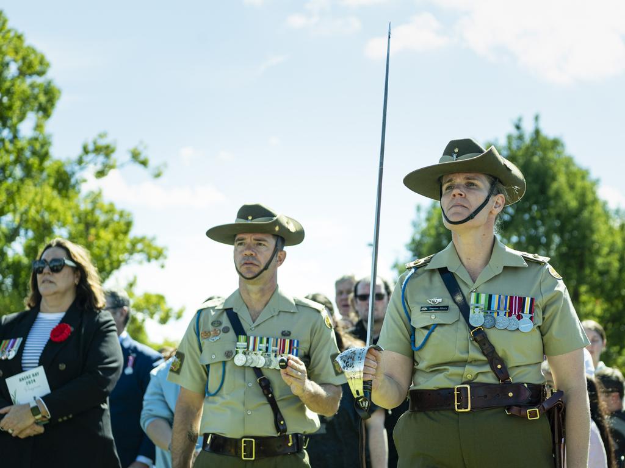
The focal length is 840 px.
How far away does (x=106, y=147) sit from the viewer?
70.1ft

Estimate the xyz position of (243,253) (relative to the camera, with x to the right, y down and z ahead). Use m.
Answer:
(-0.47, 0.13, 5.72)

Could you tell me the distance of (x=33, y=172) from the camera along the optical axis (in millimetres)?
19719

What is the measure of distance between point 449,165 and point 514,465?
1.52m

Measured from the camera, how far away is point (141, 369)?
316 inches

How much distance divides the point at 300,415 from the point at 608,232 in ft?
96.8

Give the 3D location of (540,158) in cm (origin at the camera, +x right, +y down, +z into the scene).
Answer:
(910, -303, 3353)

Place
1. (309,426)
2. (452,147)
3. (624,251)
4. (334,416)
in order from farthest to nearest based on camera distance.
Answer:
(624,251), (334,416), (309,426), (452,147)

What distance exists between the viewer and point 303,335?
5492 mm

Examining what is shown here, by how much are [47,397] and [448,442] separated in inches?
124

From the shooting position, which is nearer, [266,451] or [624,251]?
[266,451]

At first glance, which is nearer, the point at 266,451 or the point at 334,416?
the point at 266,451

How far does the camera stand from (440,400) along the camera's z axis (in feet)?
13.3

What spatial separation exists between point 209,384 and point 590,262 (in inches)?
1113

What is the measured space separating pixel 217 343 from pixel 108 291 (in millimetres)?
3576

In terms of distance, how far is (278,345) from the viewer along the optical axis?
5.41 metres

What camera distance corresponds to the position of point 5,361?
618 centimetres

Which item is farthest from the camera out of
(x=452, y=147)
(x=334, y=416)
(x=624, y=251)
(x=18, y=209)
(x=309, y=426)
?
(x=624, y=251)

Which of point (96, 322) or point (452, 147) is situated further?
point (96, 322)

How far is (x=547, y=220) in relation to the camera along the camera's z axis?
3141cm

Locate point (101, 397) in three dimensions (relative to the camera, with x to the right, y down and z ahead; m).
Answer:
(-1.53, 1.18, 6.08)

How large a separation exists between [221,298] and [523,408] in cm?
254

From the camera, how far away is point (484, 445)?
3.92m
